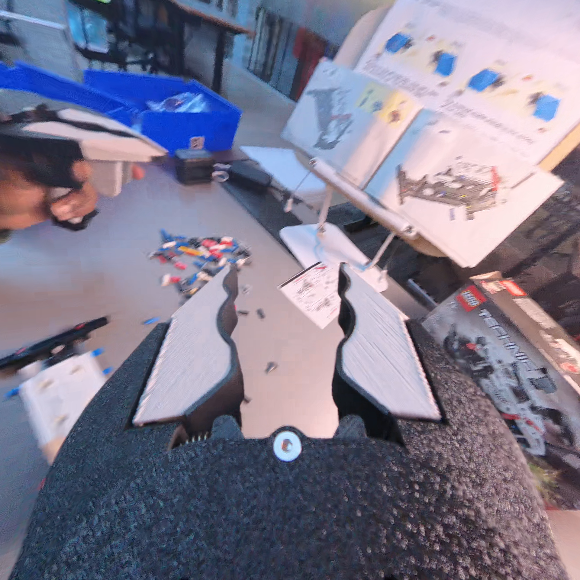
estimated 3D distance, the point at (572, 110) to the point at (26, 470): 25.5 inches.
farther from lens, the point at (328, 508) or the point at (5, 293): The point at (5, 293).
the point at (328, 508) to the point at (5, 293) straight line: 16.6 inches.
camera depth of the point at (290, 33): 161.5 inches.
